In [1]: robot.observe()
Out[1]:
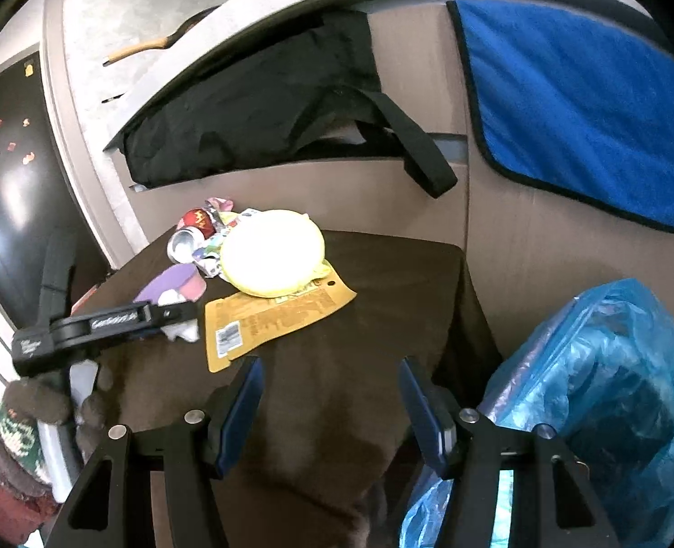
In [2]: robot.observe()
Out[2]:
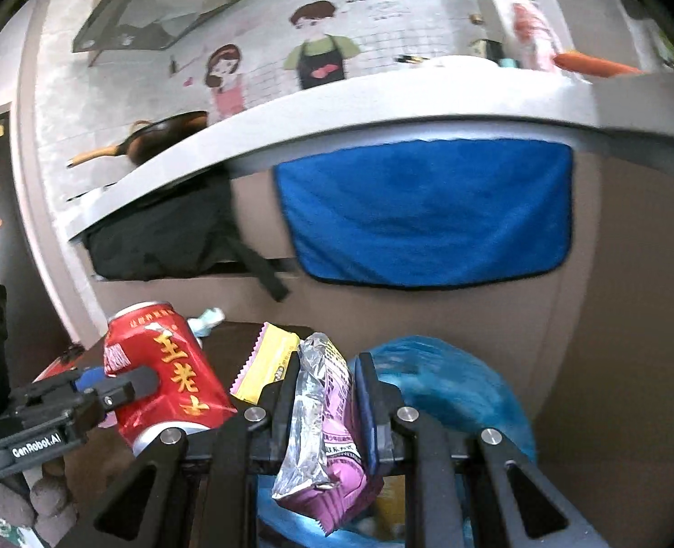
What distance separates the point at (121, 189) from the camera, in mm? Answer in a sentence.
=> The point at (121, 189) sits about 420 mm away.
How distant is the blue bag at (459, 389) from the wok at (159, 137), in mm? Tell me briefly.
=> ~921 mm
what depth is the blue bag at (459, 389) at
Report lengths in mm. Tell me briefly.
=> Somewhere near 268 mm.
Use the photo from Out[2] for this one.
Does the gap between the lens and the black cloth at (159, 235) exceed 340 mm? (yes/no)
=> Yes
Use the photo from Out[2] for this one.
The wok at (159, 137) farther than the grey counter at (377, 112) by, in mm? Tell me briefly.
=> 382 mm, approximately.
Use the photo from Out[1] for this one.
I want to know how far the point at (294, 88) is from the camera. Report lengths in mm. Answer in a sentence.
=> It's about 249 mm away.
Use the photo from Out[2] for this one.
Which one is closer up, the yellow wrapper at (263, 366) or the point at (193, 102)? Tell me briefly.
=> the yellow wrapper at (263, 366)
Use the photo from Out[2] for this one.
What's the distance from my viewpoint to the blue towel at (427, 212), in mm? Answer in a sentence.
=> That's 291 mm.
